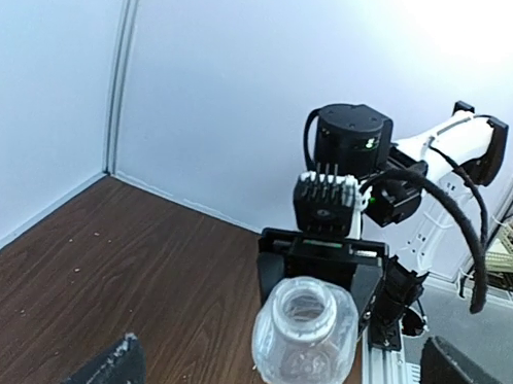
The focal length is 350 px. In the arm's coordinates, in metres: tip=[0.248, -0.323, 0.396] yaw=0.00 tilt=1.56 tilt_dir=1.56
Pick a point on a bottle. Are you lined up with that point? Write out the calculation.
Bottle: pixel (305, 328)
Spot straight below the gripper: below the image
Error right in the image ≈ 0.021 m
Error up in the image ≈ 0.048 m
Image right, in the arm's axes = (cos(yaw), sin(yaw)) = (cos(0.00), sin(0.00)) = (1.000, 0.000)
Image up, in the arm's axes = (-sin(yaw), cos(yaw)) = (0.000, 1.000)
Move = error right * image right + error up * image up = 0.021 * (1.000, 0.000) + 0.048 * (0.000, 1.000) = (0.021, 0.048) m
Goal = tip + move = (0.248, -0.323) + (0.021, 0.048) = (0.269, -0.275) m
Distance to move = sqrt(0.021^2 + 0.048^2) = 0.052 m
Lined up (within 0.02 m)? 0.052 >= 0.02, so no
